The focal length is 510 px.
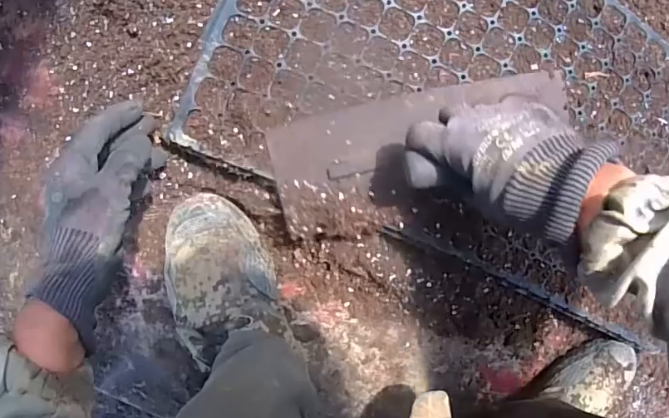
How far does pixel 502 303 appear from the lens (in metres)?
0.448

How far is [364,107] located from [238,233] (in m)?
0.139

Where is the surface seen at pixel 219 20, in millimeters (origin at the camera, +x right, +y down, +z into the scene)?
(-87, -144, 362)

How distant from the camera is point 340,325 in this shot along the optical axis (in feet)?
1.560

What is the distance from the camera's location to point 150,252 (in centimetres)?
45.0

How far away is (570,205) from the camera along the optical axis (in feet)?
0.847

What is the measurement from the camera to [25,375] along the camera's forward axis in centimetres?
24.9

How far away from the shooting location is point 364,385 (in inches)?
19.43

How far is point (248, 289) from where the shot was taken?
1.351 feet

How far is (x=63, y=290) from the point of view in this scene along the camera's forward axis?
27.7 centimetres

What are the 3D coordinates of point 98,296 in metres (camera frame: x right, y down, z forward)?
(-0.156, 0.050, 0.308)

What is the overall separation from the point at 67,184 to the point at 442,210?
0.908ft

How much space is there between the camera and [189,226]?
40.0 centimetres

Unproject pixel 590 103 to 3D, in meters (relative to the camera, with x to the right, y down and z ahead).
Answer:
(0.207, -0.097, 0.384)
